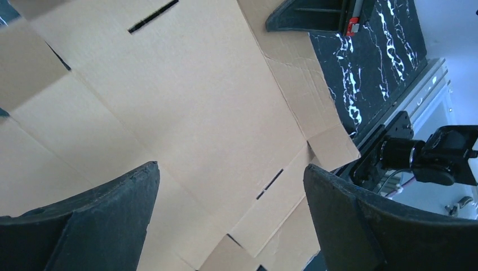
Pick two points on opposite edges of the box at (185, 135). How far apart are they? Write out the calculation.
Real size ≈ 39.0 cm
Edge pixels: (27, 135), (347, 135)
Apparent size = 347 − 27 = 320 px
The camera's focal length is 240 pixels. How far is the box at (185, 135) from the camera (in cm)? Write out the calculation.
Depth = focal length × real size ÷ apparent size = 240 × 39.0 ÷ 320 = 29.2 cm
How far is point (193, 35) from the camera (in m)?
0.28
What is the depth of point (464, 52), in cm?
52.4
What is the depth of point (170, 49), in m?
0.27
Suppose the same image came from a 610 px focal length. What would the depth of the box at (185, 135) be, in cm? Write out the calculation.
Depth = focal length × real size ÷ apparent size = 610 × 39.0 ÷ 320 = 74.3 cm
